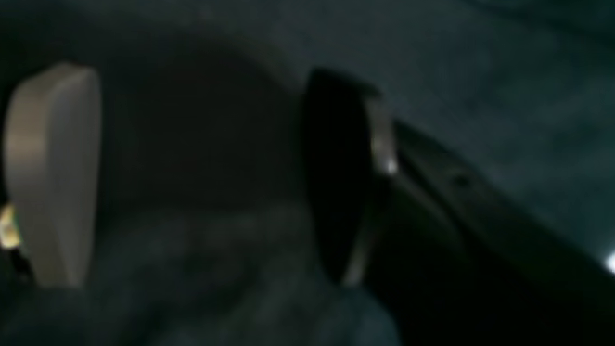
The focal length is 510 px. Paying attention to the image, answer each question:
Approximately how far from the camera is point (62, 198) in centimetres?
8.2

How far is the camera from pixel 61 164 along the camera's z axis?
0.081 metres

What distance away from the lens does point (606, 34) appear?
5.61 inches

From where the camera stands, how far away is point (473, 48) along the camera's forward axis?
14.0cm

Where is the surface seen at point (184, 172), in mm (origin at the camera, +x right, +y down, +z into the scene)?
(-32, 0, 129)

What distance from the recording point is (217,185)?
0.430ft

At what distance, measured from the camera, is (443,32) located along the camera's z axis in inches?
5.45

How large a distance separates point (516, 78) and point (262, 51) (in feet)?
0.211

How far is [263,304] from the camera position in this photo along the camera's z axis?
5.32 inches

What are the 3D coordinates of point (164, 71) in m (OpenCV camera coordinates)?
(-0.038, -0.027, 0.129)

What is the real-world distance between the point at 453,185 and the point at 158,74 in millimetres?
81

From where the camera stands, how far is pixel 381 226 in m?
0.088

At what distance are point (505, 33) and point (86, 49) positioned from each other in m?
0.109

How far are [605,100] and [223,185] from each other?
0.097 meters

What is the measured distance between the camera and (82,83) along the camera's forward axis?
0.090 meters

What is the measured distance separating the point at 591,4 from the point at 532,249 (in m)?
0.098

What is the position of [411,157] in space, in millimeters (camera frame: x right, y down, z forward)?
(16, -3, 86)

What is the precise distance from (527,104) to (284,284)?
0.076m
